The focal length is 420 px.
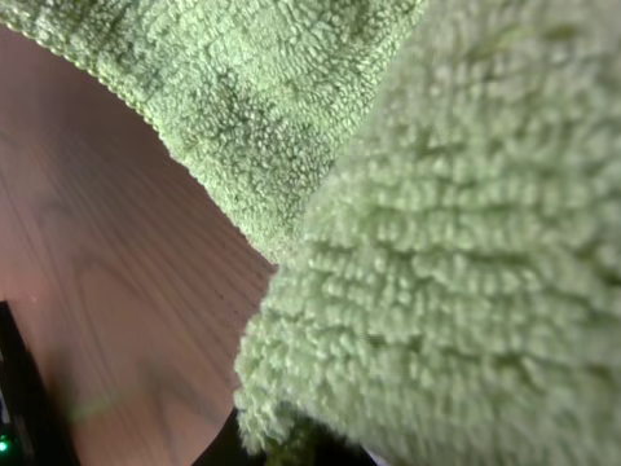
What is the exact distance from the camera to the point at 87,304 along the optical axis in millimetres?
252

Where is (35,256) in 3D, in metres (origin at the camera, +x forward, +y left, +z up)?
(0.336, 0.231, -0.020)

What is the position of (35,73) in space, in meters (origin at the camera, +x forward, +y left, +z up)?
(0.286, 0.197, 0.115)

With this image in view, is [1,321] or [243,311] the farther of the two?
[1,321]

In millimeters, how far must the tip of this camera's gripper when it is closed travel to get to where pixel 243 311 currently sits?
47

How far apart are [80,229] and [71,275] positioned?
0.134 feet

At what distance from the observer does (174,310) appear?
0.566 feet

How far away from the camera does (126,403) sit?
222 mm

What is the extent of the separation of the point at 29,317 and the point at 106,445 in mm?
193

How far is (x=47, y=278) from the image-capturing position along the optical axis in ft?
1.04

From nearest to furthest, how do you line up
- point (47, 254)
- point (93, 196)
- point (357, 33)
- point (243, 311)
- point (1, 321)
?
point (357, 33), point (243, 311), point (93, 196), point (47, 254), point (1, 321)

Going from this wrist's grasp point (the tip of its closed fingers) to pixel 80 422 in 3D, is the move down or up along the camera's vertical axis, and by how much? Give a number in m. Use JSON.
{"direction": "down", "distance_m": 0.100}

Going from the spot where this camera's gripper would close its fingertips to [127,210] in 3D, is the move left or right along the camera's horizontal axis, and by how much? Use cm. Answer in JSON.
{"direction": "left", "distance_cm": 8.2}

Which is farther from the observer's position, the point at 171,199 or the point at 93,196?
the point at 93,196

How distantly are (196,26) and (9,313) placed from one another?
47.2cm

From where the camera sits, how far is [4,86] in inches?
14.16

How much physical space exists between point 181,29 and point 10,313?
466mm

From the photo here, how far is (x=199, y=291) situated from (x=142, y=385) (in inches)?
3.18

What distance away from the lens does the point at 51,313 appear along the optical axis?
1.036 ft

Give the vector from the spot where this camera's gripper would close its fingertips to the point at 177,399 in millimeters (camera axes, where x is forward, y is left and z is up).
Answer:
(83, 51, -38)

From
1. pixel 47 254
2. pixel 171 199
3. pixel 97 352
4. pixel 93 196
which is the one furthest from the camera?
pixel 47 254

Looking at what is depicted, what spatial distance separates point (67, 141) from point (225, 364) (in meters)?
0.19

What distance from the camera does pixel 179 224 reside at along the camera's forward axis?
0.16 metres

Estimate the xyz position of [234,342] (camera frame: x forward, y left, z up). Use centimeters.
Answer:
(14.4, 2.6, -3.8)

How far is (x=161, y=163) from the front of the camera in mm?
169

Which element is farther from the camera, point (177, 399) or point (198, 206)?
point (177, 399)

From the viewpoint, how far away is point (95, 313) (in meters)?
0.24
